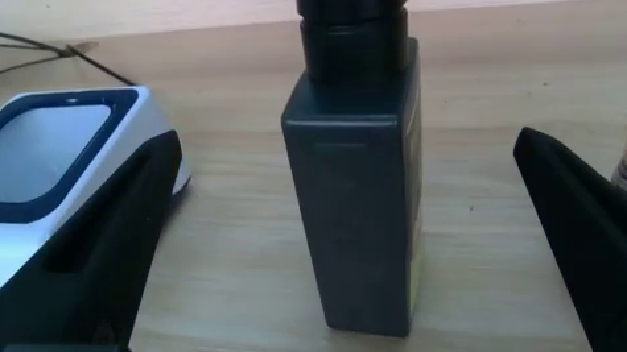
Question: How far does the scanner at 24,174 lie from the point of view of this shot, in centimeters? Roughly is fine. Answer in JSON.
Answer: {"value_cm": 19}

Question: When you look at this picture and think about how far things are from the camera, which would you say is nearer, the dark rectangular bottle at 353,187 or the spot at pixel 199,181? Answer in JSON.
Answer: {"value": "dark rectangular bottle at 353,187"}

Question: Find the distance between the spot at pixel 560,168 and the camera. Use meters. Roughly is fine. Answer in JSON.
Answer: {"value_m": 0.10}

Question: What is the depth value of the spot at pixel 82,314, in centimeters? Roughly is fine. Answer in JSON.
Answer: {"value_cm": 7}

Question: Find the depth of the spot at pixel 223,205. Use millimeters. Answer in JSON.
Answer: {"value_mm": 234}

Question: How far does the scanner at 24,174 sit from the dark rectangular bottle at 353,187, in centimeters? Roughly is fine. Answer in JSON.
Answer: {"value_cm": 16}

